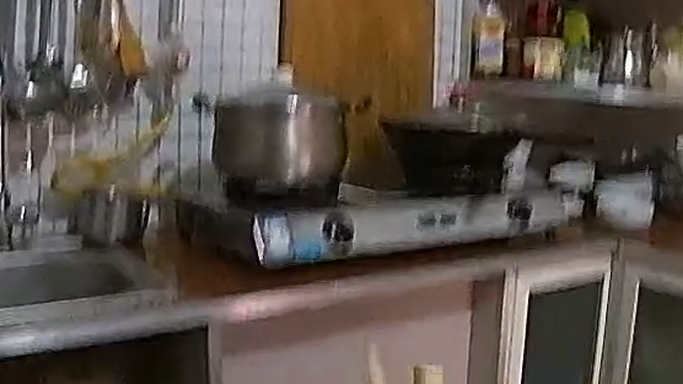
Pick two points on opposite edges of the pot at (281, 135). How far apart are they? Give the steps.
Actual size ≈ 23.7 cm
Edges: (211, 144), (345, 144)
Size in the image = 345 − 211 = 134 px
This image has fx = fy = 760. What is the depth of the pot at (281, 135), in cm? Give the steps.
Distance from the camera = focal length × actual size ÷ size in the image = 760 × 23.7 ÷ 134 = 134.4 cm
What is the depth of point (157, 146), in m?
1.49
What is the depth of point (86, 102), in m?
1.34
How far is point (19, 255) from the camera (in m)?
1.21
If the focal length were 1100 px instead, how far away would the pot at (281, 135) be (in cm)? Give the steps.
Distance from the camera = focal length × actual size ÷ size in the image = 1100 × 23.7 ÷ 134 = 194.6 cm
